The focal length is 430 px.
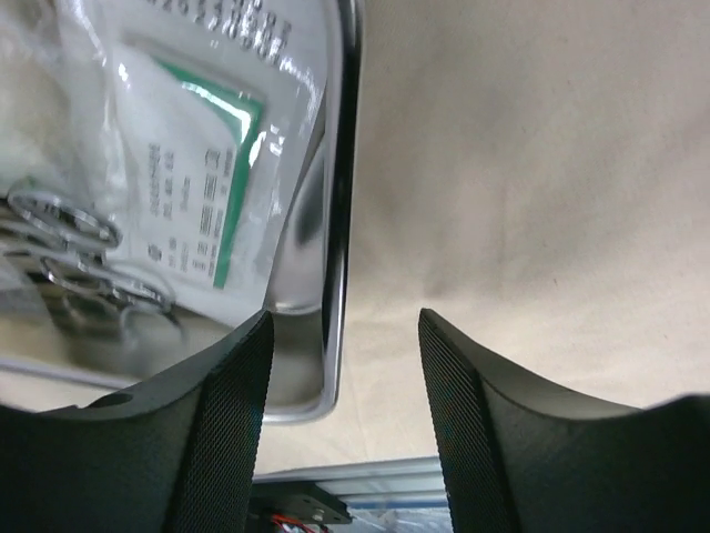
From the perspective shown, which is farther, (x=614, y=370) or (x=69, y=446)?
(x=614, y=370)

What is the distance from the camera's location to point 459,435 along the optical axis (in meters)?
0.101

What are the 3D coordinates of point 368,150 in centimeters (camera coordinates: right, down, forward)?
(0.5, -3.2, 12.1)

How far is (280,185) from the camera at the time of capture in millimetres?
132

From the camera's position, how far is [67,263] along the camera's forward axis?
16.5cm

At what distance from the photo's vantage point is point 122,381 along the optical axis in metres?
0.171

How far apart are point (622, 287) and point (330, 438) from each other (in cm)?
19.3

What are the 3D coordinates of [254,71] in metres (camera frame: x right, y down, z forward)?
(-0.024, -0.049, 0.109)

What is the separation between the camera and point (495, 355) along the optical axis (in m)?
0.103

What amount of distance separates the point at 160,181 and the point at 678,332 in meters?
0.182

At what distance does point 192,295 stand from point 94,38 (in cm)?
9.3

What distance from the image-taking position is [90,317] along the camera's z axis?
0.180 metres

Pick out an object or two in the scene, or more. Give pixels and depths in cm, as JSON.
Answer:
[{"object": "white packet", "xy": [205, 167], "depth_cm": 13.0}]

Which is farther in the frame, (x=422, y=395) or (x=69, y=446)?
(x=422, y=395)

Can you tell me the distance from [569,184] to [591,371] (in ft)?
0.307

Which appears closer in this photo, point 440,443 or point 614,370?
point 440,443

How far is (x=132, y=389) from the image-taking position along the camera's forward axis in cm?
8.4

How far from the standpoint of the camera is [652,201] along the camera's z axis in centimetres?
11.5
